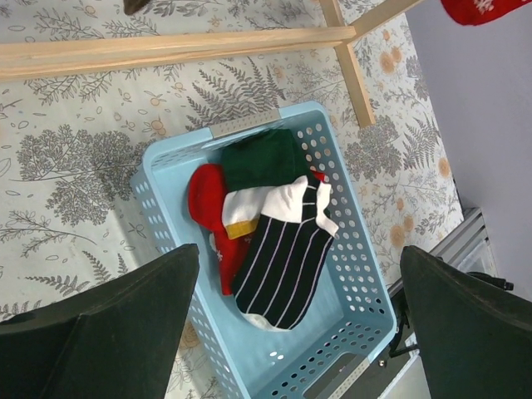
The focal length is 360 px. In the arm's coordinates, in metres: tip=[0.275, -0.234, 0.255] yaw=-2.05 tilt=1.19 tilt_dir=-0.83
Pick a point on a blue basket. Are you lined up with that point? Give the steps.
Blue basket: pixel (265, 367)
Where the gripper would land, going straight down: (134, 259)
Offset right in the image ≈ 0.150 m
Offset up in the image ≈ -0.119 m
Image right, in the arm's axes = (cos(yaw), sin(yaw)) = (cos(-2.05), sin(-2.05)) = (-0.461, -0.887)
Image up, in the arm's axes = (-sin(yaw), cos(yaw)) = (0.887, -0.461)
Move = offset right · image right + offset up · image up = 0.150 · (-0.461, -0.887) + (-0.119) · (0.887, -0.461) = (-0.175, -0.078) m
Goal = tip + move = (0.275, -0.234) + (-0.175, -0.078) = (0.100, -0.312) m
Distance to move = √((-0.175)² + (-0.078)²) = 0.192 m
Lined up (within 0.02 m)? 0.192 ≥ 0.02, so no
